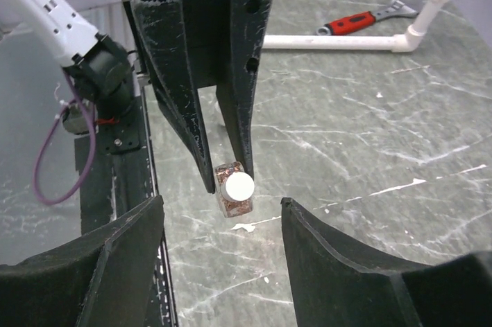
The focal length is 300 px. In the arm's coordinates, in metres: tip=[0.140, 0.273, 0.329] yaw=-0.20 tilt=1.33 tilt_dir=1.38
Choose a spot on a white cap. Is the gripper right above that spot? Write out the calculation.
White cap: pixel (237, 190)
Where the gripper would land: (234, 276)
Offset right in the picture ≈ 0.008 m
Offset up in the picture ≈ 0.010 m
Picture right, in the arm's axes = (cos(yaw), sin(yaw)) = (cos(-0.20), sin(-0.20)) = (0.980, -0.199)
Picture up, in the arm's axes = (-sin(yaw), cos(yaw)) = (0.199, 0.980)
Move = offset right × picture right + offset up × picture up = 0.008 × (0.980, -0.199) + 0.010 × (0.199, 0.980) = (0.010, 0.008) m
Goal = tip + move = (0.140, 0.273) + (0.010, 0.008) = (0.150, 0.281) m
Length of the move = √(0.010² + 0.008²) = 0.013 m
Lined up (within 0.02 m)? 0.013 < 0.02, so yes
